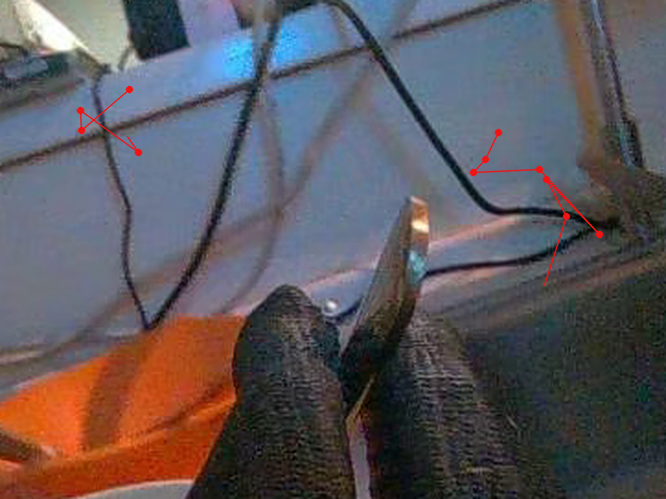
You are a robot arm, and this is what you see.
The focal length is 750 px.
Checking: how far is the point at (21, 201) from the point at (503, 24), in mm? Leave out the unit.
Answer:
369
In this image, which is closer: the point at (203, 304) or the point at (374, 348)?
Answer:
point at (374, 348)
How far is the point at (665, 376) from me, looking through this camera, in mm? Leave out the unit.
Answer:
516
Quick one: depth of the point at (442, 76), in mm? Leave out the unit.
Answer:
551
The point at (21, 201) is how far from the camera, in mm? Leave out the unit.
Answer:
518
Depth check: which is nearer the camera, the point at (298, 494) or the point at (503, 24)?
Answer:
point at (298, 494)
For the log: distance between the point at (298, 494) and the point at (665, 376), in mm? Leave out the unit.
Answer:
513
